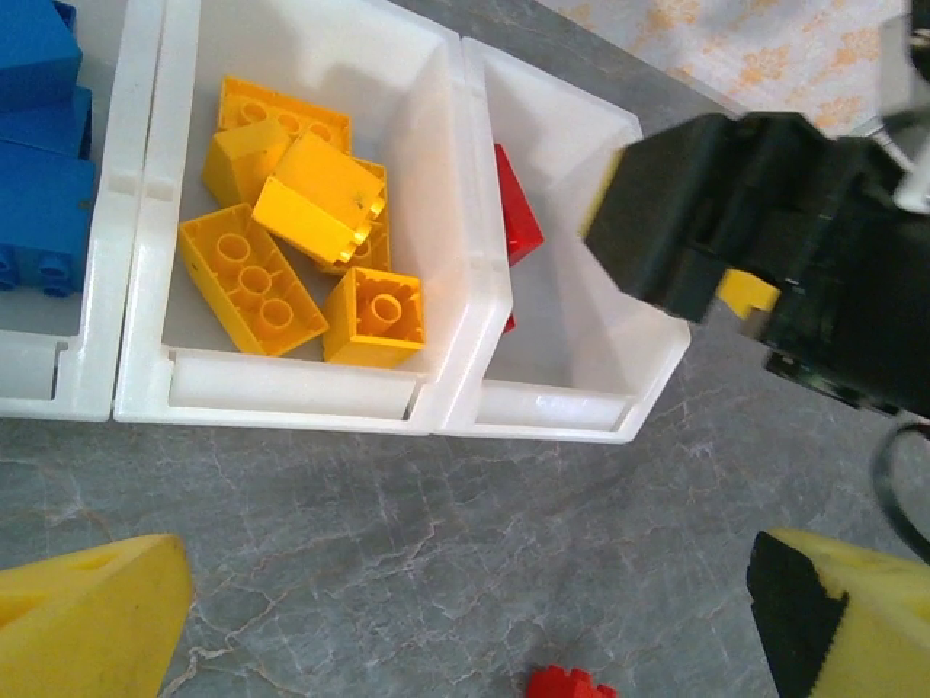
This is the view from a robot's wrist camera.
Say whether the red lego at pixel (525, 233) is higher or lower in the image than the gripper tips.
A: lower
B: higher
B
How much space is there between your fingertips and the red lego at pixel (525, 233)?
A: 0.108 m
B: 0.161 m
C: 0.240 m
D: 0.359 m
C
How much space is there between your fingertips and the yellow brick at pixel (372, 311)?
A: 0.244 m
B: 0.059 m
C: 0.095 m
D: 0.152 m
D
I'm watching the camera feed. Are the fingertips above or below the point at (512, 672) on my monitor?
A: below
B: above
B
